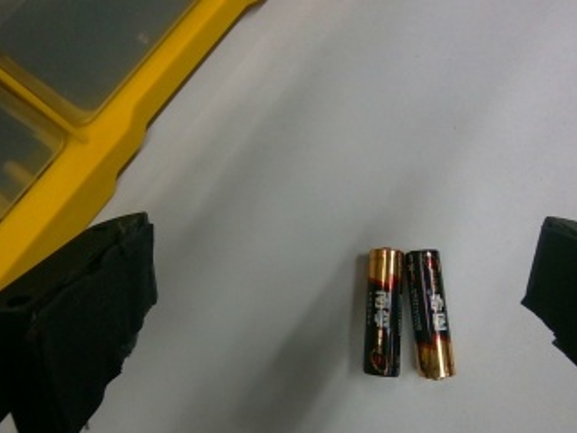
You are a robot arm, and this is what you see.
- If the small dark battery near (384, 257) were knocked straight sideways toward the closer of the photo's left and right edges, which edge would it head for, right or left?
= right
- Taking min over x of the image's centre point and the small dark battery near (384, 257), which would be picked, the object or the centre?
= the centre
